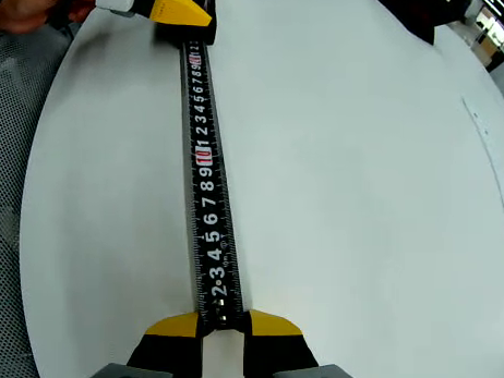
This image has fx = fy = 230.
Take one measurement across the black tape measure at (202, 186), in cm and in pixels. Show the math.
Actual span: about 2.0 cm
Opposite edges: (190, 188), (226, 184)
Span in pixels = sqrt((226 - 190)^2 + (188 - 184)^2) = 36 px
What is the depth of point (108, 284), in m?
0.128
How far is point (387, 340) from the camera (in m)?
0.113
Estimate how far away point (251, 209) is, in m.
0.141
